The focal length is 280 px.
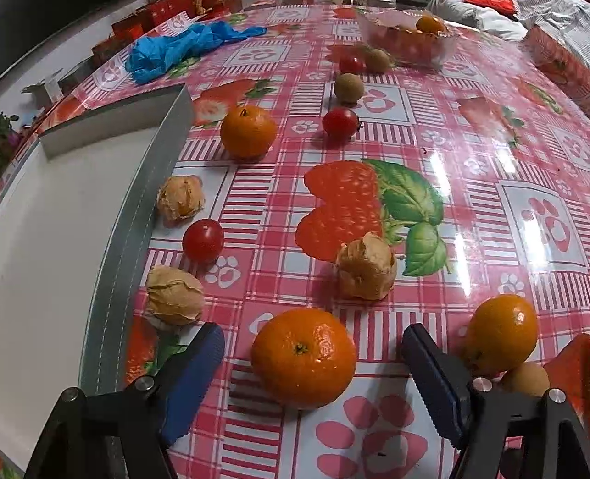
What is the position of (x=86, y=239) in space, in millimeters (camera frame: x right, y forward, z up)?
(-147, 160, 1)

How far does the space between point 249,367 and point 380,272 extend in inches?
2.76

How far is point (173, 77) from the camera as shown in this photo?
0.968ft

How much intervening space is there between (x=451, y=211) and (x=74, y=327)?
238 mm

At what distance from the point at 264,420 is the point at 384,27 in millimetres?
340

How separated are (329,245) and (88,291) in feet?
0.49

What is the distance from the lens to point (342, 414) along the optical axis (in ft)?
0.33

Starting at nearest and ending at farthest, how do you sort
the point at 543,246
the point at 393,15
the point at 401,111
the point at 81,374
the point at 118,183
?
the point at 81,374 < the point at 543,246 < the point at 118,183 < the point at 401,111 < the point at 393,15

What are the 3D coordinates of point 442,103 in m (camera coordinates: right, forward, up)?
(0.134, 0.215, 0.129)

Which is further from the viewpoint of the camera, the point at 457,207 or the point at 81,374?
the point at 457,207

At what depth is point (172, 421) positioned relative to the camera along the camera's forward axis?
6.3 cm

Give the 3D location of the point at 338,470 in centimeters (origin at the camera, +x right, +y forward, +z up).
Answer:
(1.6, 8.7, -9.5)

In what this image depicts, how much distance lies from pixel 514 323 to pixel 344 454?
8.8cm

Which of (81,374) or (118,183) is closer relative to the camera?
(81,374)

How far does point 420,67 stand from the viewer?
10.32 inches

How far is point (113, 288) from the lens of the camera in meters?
0.12

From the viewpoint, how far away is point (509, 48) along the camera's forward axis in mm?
355

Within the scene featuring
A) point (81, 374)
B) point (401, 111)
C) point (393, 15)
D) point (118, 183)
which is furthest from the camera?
point (393, 15)

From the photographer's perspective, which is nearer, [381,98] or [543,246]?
[543,246]

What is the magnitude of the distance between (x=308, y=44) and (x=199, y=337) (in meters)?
0.36

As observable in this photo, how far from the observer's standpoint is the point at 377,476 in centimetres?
8.3

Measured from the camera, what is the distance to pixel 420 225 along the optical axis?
0.479 ft

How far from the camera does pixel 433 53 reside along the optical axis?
237mm
